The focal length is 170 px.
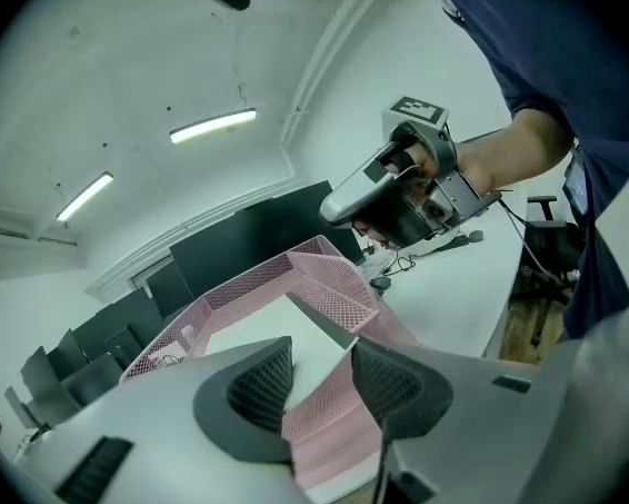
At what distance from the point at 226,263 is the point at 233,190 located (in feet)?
10.162

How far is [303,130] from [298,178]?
987 millimetres

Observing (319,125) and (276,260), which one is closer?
(276,260)

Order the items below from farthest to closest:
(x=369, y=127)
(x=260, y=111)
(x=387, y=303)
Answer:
(x=260, y=111) → (x=369, y=127) → (x=387, y=303)

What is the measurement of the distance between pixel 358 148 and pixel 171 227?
3.193 m

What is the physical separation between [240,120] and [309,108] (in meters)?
1.270

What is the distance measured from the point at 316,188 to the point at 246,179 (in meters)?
3.073

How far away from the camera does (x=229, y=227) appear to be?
1.431ft

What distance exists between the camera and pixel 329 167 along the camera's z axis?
2.799 metres

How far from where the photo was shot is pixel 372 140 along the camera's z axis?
1872 mm

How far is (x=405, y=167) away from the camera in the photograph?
5.58 inches

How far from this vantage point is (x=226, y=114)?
5.422ft

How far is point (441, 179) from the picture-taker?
0.134 m

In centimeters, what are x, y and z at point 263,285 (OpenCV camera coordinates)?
(-12.3, 8.1, 39.5)

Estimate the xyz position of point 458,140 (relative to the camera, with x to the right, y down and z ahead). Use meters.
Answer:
(1.298, -1.027, 1.075)

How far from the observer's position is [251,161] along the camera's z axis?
298.1 centimetres

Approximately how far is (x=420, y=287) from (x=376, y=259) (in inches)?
12.94

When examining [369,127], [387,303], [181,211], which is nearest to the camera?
[387,303]

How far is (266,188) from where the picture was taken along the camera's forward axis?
303.3 cm

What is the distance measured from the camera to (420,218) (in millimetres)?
161

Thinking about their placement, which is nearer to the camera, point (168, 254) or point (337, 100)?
point (337, 100)

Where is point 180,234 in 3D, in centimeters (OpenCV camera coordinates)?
(-238.6, -33.0, 254.5)

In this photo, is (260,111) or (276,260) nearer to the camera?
(276,260)
